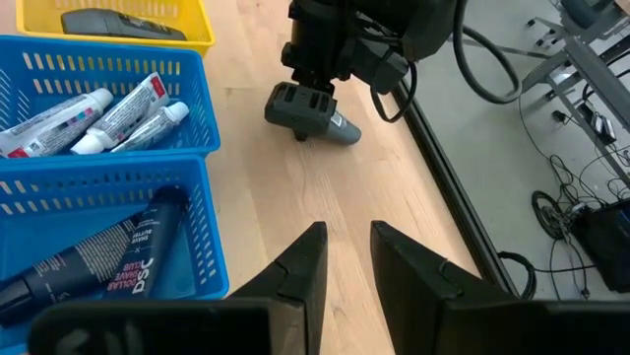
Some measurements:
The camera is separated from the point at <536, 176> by 2172 mm.
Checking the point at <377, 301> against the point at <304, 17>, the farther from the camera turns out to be the point at <377, 301>.
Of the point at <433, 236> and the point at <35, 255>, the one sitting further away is the point at <433, 236>.
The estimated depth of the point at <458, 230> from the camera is 406 mm.
